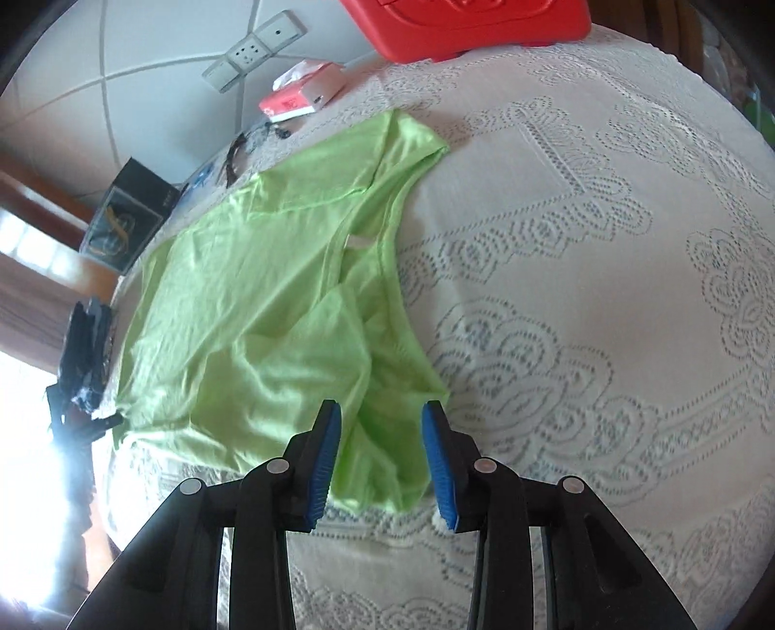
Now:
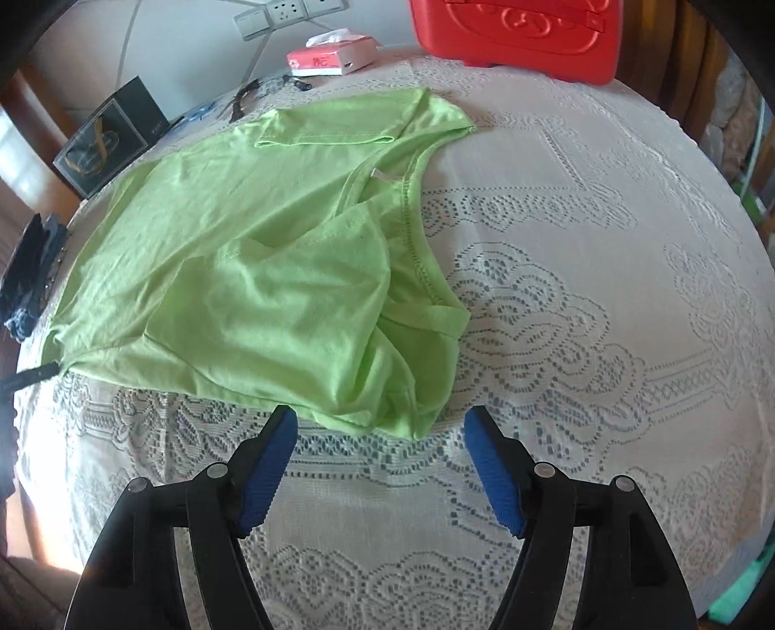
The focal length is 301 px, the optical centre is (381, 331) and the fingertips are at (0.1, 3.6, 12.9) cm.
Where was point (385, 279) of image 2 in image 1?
[365, 369]
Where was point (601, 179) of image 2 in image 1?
[601, 169]
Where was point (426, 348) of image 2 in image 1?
[406, 435]
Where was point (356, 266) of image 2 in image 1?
[338, 359]
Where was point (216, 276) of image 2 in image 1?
[234, 372]
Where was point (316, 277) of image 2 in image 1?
[308, 374]
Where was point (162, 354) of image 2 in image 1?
[207, 439]
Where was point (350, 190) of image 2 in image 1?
[330, 265]
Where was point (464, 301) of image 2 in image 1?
[445, 377]
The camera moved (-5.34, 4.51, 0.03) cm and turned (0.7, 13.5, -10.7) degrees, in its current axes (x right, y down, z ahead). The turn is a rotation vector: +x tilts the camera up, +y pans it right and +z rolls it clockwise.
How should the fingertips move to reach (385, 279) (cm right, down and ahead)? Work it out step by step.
Same point in image 1: (365, 369)
Lens distortion: small
With the camera's turn undone = (365, 369) rotated by (-0.7, -13.5, 10.7) degrees = (284, 364)
Disparity in x = 284 - 385 = -101 px
Pixels from centre = 284 - 381 = -97 px
Depth = (focal length * move right - pixels from centre * move ahead) / disparity = (301 * (-5.34) - (-97) * 0.03) / (-101) = (-1607.34 - (-2.91)) / (-101) = -1604.43 / (-101) = 15.9 cm
Right of the camera = (x - centre x) * depth / focal length = (385 - 381) * 15.9 / 301 = 0.2 cm
Down from the camera = (y - centre y) * depth / focal length = (279 - 331) * 15.9 / 301 = -2.7 cm
From the fingertips = (right, down, depth) - fingertips = (0.2, -2.7, 15.9) - (0.1, 3.6, 12.9) = (0.1, -6.3, 3.0) cm
Would the fingertips close on that exact spot? no
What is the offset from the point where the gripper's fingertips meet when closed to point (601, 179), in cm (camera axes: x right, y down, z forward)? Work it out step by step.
Same point in image 1: (601, 169)
Lens distortion: too large to triangulate
Estimated depth: about 17.9 cm
Right of the camera: about 18.6 cm
Down from the camera: about -12.9 cm
From the fingertips = (right, down, depth) - fingertips = (18.6, -12.9, 17.9) - (0.1, 3.6, 12.9) = (18.5, -16.5, 5.0) cm
Would the fingertips close on that exact spot? no
